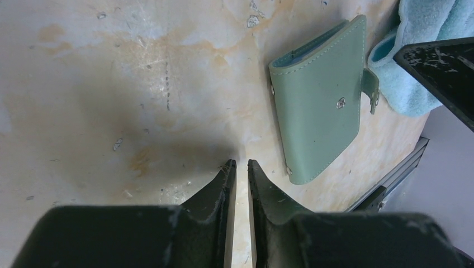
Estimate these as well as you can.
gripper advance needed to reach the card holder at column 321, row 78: 3.8 cm
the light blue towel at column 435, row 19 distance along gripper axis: 12.2 cm
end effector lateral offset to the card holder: Right: 4.8 cm
